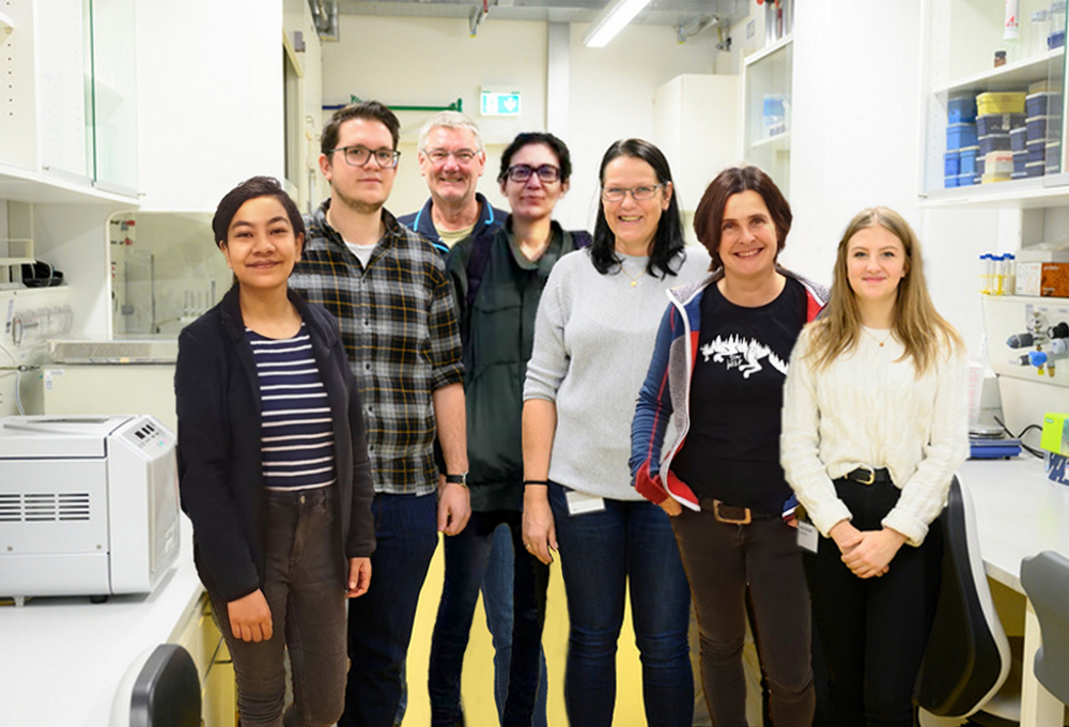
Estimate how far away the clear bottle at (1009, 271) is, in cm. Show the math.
Opposite edges: (1009, 253), (1008, 294)
Real size ~ 11.9 cm
Apparent size = sqrt((1009 - 1008)**2 + (294 - 253)**2) = 41 px
Focal length ~ 990 px
Depth = focal length * real size / apparent size = 990 * 11.9 / 41 = 287.3 cm
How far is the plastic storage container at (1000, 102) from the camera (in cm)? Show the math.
Opposite edges: (975, 103), (1025, 100)
Real size ~ 13.0 cm
Apparent size = sqrt((1025 - 975)**2 + (103 - 100)**2) = 50 px
Depth = focal length * real size / apparent size = 990 * 13.0 / 50 = 257.4 cm
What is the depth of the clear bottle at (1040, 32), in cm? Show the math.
Opposite edges: (1039, 9), (1038, 54)
Real size ~ 11.2 cm
Apparent size = sqrt((1039 - 1038)**2 + (54 - 9)**2) = 45 px
Depth = focal length * real size / apparent size = 990 * 11.2 / 45 = 246.4 cm
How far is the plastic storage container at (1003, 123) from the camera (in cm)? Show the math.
Opposite edges: (975, 125), (1025, 119)
Real size ~ 12.8 cm
Apparent size = sqrt((1025 - 975)**2 + (125 - 119)**2) = 50 px
Depth = focal length * real size / apparent size = 990 * 12.8 / 50 = 253.4 cm
